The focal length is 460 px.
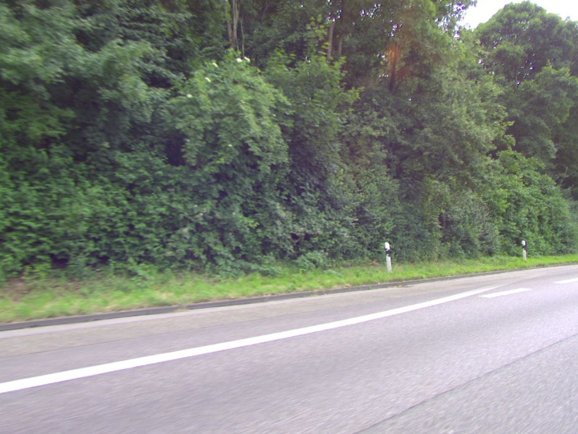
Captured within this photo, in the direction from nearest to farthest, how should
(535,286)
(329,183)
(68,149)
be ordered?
1. (68,149)
2. (535,286)
3. (329,183)

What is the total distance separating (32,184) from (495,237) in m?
22.7

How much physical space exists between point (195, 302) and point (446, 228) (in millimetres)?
17622

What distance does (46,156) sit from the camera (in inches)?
398

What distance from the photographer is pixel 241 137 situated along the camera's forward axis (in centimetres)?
1310

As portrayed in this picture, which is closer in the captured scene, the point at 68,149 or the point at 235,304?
the point at 235,304

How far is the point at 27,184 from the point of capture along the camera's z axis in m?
10.6

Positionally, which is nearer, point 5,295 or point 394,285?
point 5,295

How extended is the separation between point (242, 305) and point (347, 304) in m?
2.30

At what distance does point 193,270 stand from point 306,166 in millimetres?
5977

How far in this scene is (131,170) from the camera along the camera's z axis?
38.8 ft

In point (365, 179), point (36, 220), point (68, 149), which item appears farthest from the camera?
point (365, 179)

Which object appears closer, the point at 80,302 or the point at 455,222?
the point at 80,302

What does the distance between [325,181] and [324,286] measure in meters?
5.30

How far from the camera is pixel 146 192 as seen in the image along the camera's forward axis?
11.8 metres

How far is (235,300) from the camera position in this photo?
9.98 m

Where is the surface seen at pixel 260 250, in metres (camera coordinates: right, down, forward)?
(-0.94, 1.04, 14.73)

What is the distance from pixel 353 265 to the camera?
56.6 feet

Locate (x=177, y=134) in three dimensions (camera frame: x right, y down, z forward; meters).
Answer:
(-3.33, -2.39, 13.56)

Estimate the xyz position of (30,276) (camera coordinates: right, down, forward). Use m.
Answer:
(-5.59, 1.24, 9.44)

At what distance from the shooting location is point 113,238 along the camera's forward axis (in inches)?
435

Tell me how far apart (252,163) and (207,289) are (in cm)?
499

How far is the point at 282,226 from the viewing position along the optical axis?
14566 millimetres
